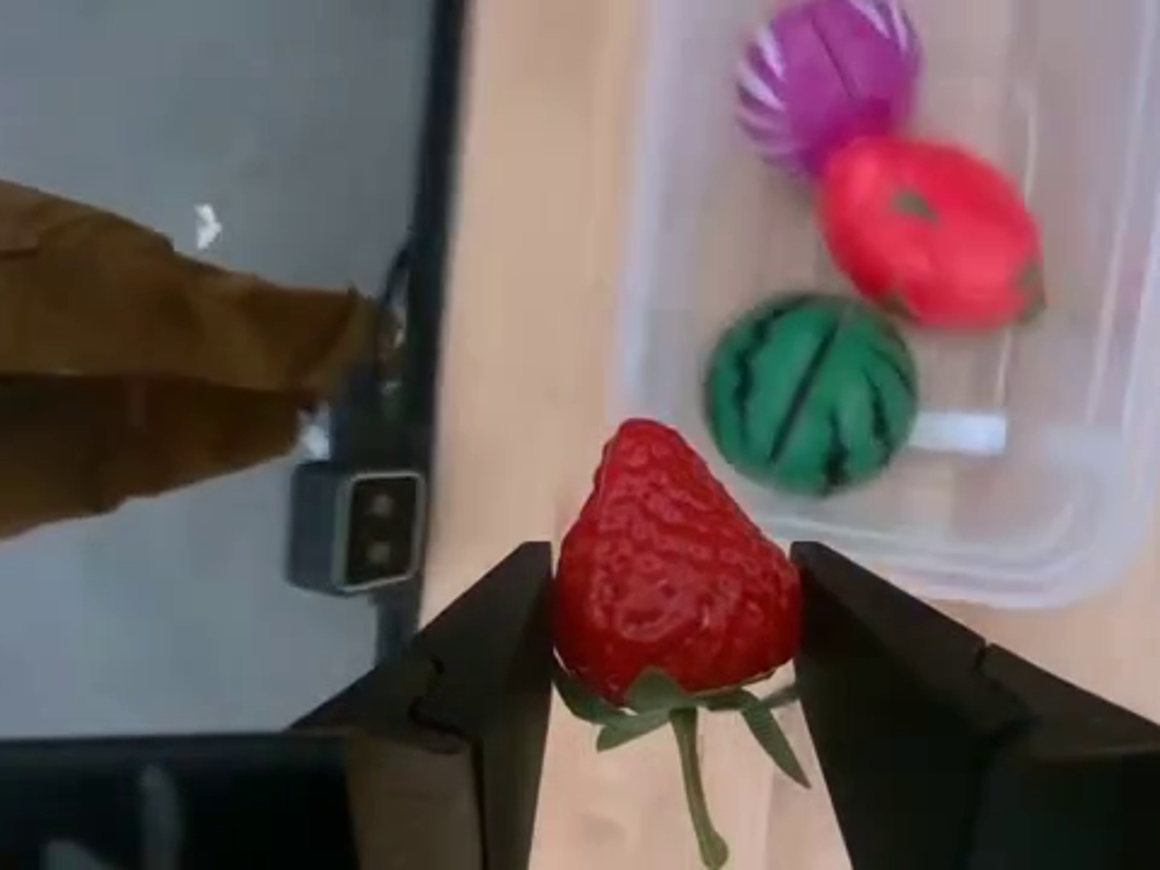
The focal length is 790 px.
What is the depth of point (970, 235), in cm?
20.1
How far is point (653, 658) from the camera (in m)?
0.09
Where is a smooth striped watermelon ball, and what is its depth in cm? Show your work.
Location: (810, 395)
Opposite edges: (704, 395), (917, 395)
Apparent size = 917 - 704 = 213 px
Actual size ≈ 5.7 cm
Depth = focal length * actual size / apparent size = 790 * 5.7 / 213 = 21.1 cm
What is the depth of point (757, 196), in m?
0.27
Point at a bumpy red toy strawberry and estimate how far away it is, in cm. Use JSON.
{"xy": [670, 576], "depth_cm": 8.8}
